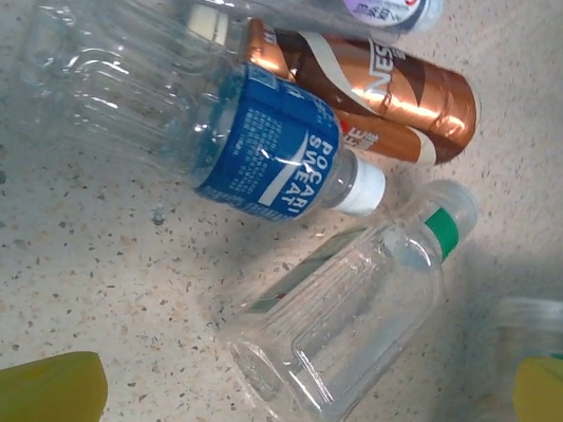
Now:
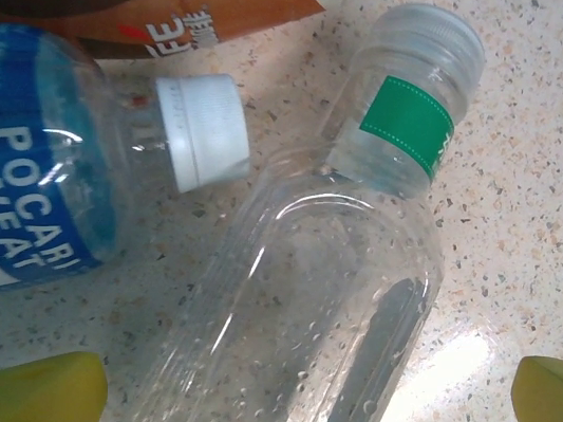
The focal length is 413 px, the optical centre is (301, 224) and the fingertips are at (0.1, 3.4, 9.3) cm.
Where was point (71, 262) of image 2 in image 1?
[295, 210]
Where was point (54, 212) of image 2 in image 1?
[318, 184]
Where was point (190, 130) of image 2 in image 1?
[363, 184]
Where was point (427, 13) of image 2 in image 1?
[462, 189]
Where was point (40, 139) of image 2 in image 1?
[332, 154]
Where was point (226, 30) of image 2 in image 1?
[374, 147]
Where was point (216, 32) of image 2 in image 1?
[371, 145]
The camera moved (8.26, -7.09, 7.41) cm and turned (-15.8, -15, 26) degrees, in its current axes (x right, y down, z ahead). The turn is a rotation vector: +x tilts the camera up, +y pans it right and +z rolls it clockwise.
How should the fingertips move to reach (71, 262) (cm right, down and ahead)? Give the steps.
Same point in image 1: (295, 210)
Lens distortion: small
Without the rotation = (295, 210) rotated by (15.8, 15, -26) degrees = (371, 72)
Parallax in x = 371 - 71 = 300 px
Pixels from centre = 371 - 301 = 70 px
Depth = (focal length × move right - pixels from centre × move ahead) / parallax = (413 × 8.26 - 70 × 7.41) / 300 = (3411.38 - 518.7) / 300 = 2892.68 / 300 = 9.6 cm
Right of the camera = (x - centre x) × depth / focal length = (71 - 301) × 9.6 / 413 = -5.3 cm
Down from the camera = (y - centre y) × depth / focal length = (262 - 224) × 9.6 / 413 = 0.9 cm
From the fingertips = (right, down, depth) - fingertips = (-5.3, 0.9, 9.6) - (0.1, 3.4, 9.3) = (-5.4, -2.5, 0.3) cm
Between the fingers? no
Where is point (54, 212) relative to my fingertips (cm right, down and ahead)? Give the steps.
Same point in image 1: (318, 184)
Lens distortion: small
Without the rotation = (318, 184) rotated by (15.8, 15, -26) degrees = (382, 32)
Parallax in x = 382 - 54 = 328 px
Pixels from centre = 382 - 301 = 81 px
Depth = (focal length × move right - pixels from centre × move ahead) / parallax = (413 × 8.26 - 81 × 7.41) / 328 = (3411.38 - 600.21) / 328 = 2811.17 / 328 = 8.6 cm
Right of the camera = (x - centre x) × depth / focal length = (54 - 301) × 8.6 / 413 = -5.1 cm
Down from the camera = (y - centre y) × depth / focal length = (212 - 224) × 8.6 / 413 = -0.2 cm
From the fingertips = (right, down, depth) - fingertips = (-5.1, -0.2, 8.6) - (0.1, 3.4, 9.3) = (-5.2, -3.6, -0.7) cm
Between the fingers? no
